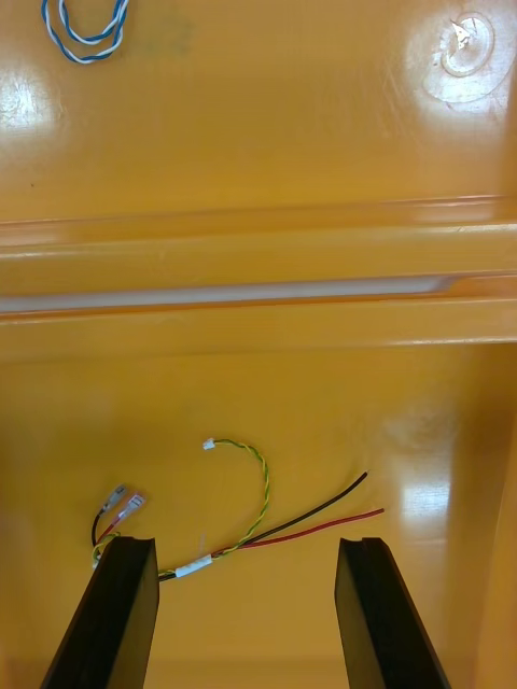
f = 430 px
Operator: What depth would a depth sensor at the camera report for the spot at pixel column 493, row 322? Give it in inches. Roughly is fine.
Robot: The distance from the camera to the spot at pixel column 493, row 322 is 5 in.
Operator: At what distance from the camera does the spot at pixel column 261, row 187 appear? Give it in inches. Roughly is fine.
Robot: The camera is separated from the spot at pixel column 261, row 187 by 7 in.
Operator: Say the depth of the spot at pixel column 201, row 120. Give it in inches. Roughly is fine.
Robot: In camera coordinates, the spot at pixel column 201, row 120 has a depth of 7 in.
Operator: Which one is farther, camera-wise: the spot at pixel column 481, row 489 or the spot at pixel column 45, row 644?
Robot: Comparing how far the spot at pixel column 481, row 489 and the spot at pixel column 45, row 644 are from the camera, the farther is the spot at pixel column 45, row 644.
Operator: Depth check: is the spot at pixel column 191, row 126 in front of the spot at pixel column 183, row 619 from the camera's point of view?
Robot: Yes
